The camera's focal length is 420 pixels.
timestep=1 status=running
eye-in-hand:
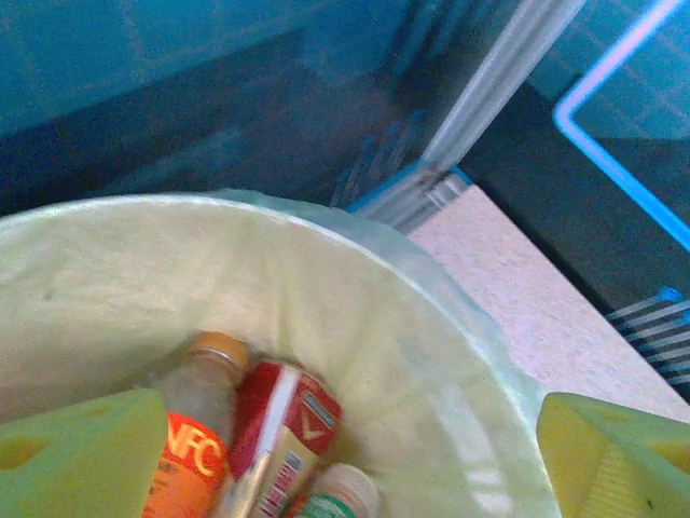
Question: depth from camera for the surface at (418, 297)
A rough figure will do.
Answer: 17 centimeters

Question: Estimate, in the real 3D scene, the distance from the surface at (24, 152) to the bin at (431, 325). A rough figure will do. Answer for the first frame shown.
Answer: 18 centimeters

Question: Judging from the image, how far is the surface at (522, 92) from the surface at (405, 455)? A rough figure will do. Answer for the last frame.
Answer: 44 centimeters

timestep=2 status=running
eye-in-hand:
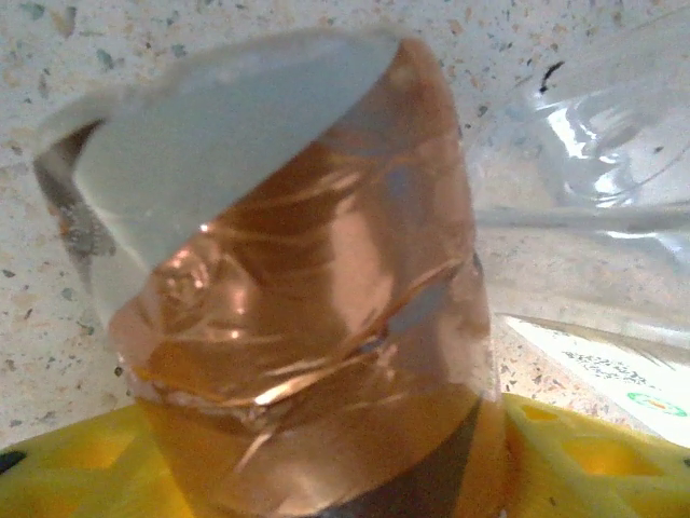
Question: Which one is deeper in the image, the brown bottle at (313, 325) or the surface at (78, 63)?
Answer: the surface at (78, 63)

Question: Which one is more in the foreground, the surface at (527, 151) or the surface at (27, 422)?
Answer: the surface at (27, 422)

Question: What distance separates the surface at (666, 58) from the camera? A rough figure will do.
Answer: 13 centimeters

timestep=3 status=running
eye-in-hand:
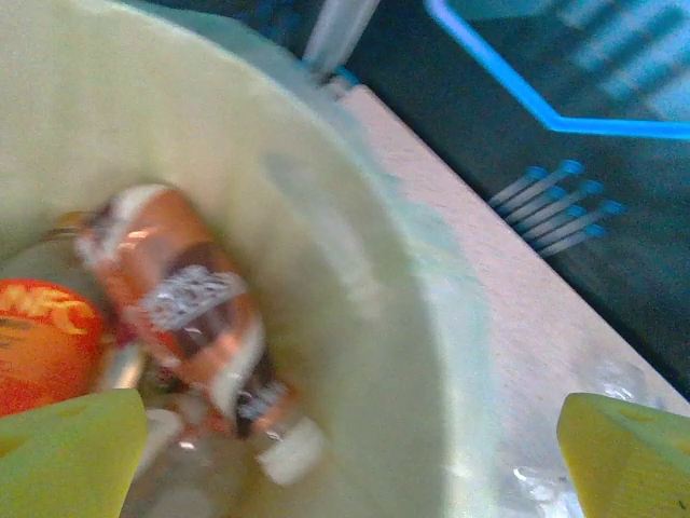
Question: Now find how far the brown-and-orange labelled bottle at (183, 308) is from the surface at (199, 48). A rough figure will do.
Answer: 11 centimeters

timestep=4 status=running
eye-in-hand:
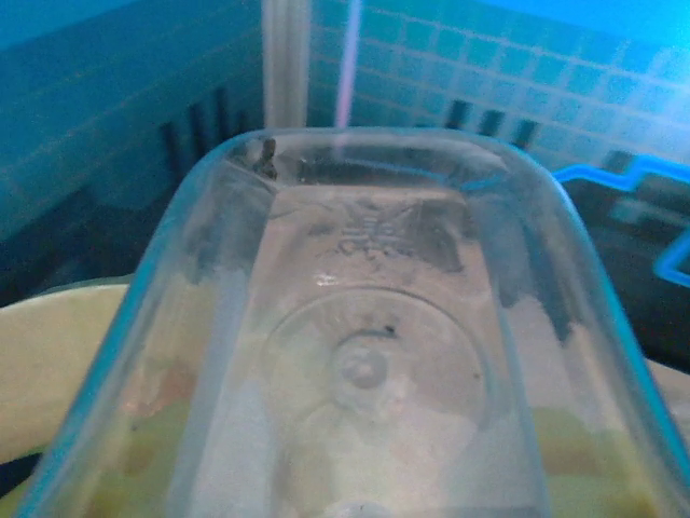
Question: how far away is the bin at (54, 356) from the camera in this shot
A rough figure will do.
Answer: 29 centimeters

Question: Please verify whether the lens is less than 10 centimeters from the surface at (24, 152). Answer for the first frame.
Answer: no

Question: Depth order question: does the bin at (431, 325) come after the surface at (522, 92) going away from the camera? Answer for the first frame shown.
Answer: no

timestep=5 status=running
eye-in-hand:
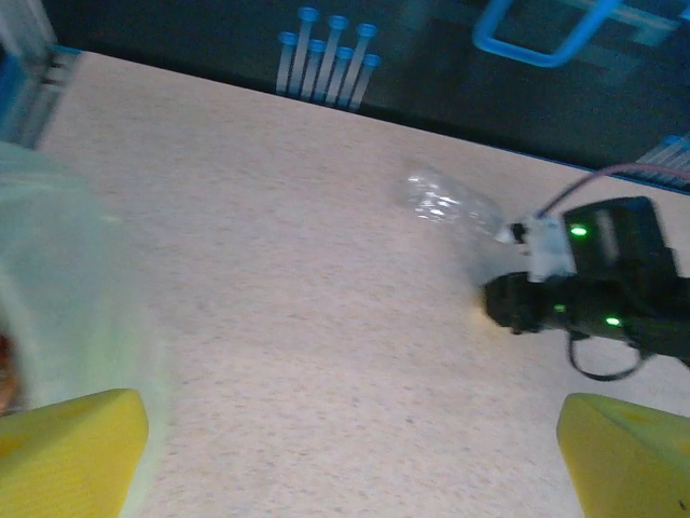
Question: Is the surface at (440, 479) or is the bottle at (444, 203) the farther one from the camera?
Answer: the bottle at (444, 203)

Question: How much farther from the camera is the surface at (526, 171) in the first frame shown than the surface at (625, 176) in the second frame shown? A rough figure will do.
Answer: 42 centimeters

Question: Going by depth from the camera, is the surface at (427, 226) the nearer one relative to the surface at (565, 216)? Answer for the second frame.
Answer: yes

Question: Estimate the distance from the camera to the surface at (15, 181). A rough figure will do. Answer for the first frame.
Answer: 17 centimeters

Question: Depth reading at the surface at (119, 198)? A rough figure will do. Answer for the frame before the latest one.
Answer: 38 centimeters

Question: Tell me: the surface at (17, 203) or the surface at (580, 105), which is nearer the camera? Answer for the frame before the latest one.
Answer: the surface at (17, 203)

